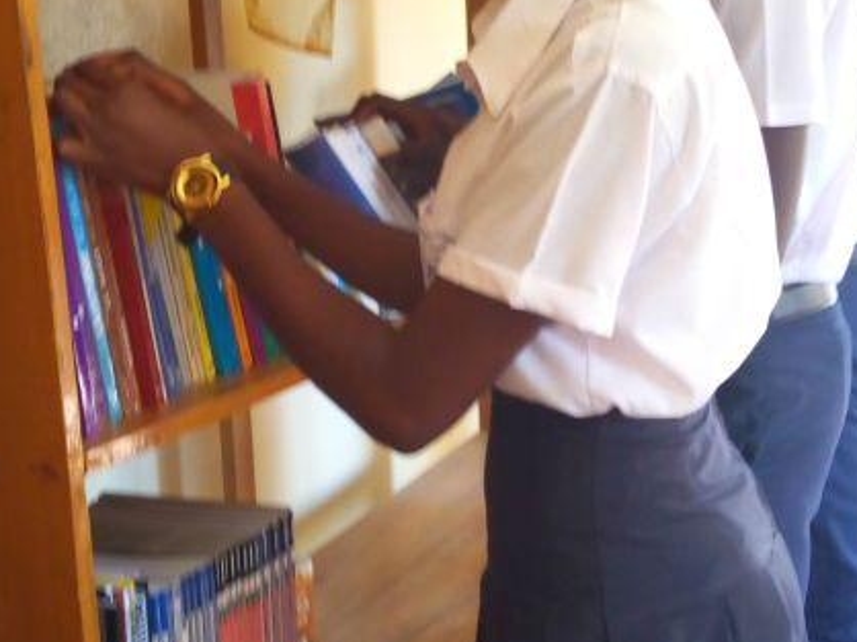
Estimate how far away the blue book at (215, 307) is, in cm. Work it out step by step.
Edges: (199, 239), (234, 377)
Actual size ≈ 11.8 cm
Apparent size = √((234 - 199)² + (377 - 239)²) = 142 px
Focal length ≈ 1440 px
Depth = focal length × actual size / apparent size = 1440 × 11.8 / 142 = 119.7 cm
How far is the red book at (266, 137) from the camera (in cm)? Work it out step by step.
Edges: (253, 77), (269, 364)
Actual size ≈ 24.9 cm
Apparent size = √((269 - 253)² + (364 - 77)²) = 287 px
Depth = focal length × actual size / apparent size = 1440 × 24.9 / 287 = 124.9 cm
